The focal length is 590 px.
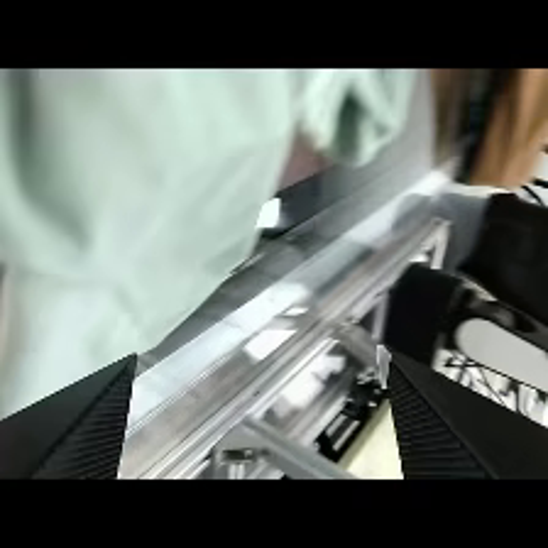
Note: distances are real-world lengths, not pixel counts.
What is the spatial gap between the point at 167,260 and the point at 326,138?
224mm

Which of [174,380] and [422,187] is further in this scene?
[422,187]

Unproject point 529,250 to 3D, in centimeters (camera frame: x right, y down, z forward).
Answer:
(83.0, -9.9, 177.7)

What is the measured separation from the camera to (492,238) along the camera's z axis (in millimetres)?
1842

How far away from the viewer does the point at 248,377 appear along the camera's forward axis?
0.507m

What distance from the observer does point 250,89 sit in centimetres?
35.6

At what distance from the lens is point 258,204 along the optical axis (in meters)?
0.417

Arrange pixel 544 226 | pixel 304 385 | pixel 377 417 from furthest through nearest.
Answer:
pixel 544 226 → pixel 377 417 → pixel 304 385

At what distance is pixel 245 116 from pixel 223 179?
41mm

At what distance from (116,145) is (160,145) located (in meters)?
0.031

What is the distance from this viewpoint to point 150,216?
12.90 inches

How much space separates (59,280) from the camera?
0.956 ft

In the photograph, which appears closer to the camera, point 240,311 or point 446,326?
point 240,311

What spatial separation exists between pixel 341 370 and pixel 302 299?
170 mm

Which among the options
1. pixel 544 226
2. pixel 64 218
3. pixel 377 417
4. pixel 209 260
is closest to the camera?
pixel 64 218

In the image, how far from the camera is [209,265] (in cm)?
39.6

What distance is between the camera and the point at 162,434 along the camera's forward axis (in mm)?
422

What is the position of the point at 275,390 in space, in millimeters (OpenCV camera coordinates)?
(18, 95, 523)

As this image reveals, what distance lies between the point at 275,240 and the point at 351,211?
13.9 cm

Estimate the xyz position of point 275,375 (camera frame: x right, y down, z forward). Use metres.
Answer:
(0.018, 0.083, 0.531)

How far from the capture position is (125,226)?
314 mm

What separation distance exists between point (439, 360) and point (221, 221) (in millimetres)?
446

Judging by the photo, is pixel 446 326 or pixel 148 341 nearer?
pixel 148 341
